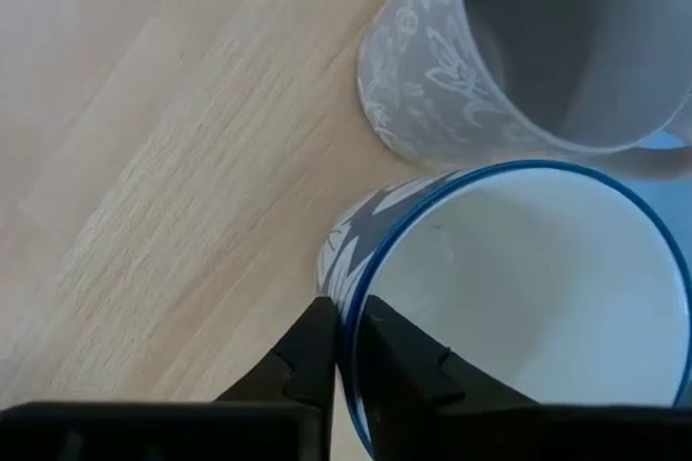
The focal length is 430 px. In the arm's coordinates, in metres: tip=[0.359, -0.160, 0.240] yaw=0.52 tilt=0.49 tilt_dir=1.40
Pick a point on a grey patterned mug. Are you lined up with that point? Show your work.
Grey patterned mug: pixel (516, 253)
Where the gripper would land: (247, 284)
Gap right in the image ≈ 0.068 m
Gap up in the image ≈ 0.014 m
Image right, in the arm's axes = (cos(yaw), sin(yaw)) = (cos(0.52), sin(0.52)) = (0.868, 0.497)
Image up, in the arm's axes = (-sin(yaw), cos(yaw)) = (-0.497, 0.868)
Move = gap right * image right + gap up * image up = 0.068 * (0.868, 0.497) + 0.014 * (-0.497, 0.868) = (0.052, 0.046) m
New position = tip + move = (0.359, -0.160) + (0.052, 0.046) = (0.411, -0.114) m
Distance to move = sqrt(0.052^2 + 0.046^2) = 0.069 m
Lined up (within 0.02 m)? 0.069 >= 0.02, so no
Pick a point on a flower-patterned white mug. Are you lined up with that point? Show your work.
Flower-patterned white mug: pixel (512, 75)
Where the gripper would land: (247, 284)
Gap right in the image ≈ 0.129 m
Gap up in the image ≈ 0.104 m
Image right, in the arm's axes = (cos(yaw), sin(yaw)) = (cos(0.52), sin(0.52)) = (0.868, 0.497)
Image up, in the arm's axes = (-sin(yaw), cos(yaw)) = (-0.497, 0.868)
Move = gap right * image right + gap up * image up = 0.129 * (0.868, 0.497) + 0.104 * (-0.497, 0.868) = (0.060, 0.154) m
New position = tip + move = (0.359, -0.160) + (0.060, 0.154) = (0.419, -0.006) m
Distance to move = sqrt(0.060^2 + 0.154^2) = 0.165 m
Lined up (within 0.02 m)? 0.165 >= 0.02, so no
